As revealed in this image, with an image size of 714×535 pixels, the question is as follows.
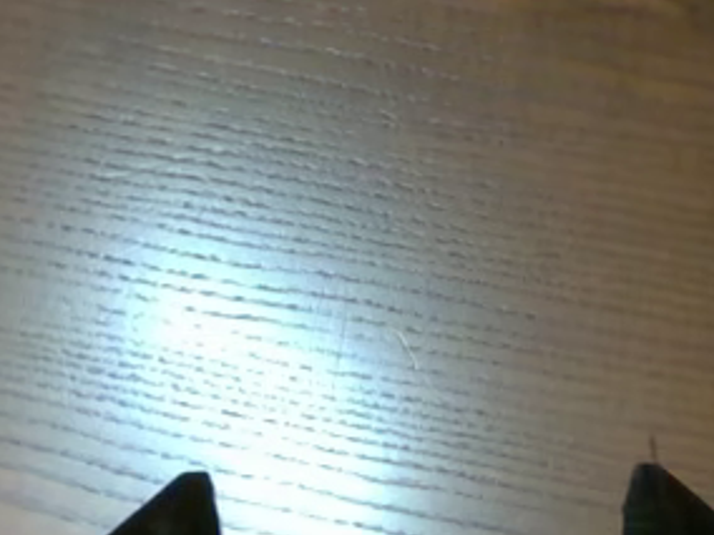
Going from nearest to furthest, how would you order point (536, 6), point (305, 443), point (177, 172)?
point (536, 6) → point (177, 172) → point (305, 443)

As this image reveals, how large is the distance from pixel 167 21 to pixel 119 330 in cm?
8.5

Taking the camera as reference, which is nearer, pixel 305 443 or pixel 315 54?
pixel 315 54

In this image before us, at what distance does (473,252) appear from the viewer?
21.1 centimetres

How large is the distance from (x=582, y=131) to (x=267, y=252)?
0.086 metres

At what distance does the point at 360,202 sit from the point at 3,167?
0.303 ft

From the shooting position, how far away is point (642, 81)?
0.192 m

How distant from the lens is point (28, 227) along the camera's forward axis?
0.724 ft

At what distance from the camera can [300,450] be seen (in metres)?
0.237

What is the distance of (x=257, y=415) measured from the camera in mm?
234

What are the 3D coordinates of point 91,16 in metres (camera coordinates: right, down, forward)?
(-0.064, -0.061, 0.199)

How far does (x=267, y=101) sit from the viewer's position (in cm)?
20.3

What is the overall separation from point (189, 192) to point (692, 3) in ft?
0.433

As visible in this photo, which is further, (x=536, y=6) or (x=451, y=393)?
(x=451, y=393)

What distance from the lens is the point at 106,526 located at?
0.253m

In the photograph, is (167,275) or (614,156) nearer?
(614,156)

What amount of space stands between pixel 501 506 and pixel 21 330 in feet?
0.472

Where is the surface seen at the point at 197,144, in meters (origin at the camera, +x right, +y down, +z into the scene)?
(-0.040, -0.031, 0.208)

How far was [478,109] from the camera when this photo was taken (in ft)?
0.649

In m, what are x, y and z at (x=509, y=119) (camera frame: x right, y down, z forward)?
(0.038, -0.037, 0.198)

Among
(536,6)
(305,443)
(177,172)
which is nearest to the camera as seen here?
(536,6)

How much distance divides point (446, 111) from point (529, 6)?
3.2 cm

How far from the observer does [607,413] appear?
22.4cm
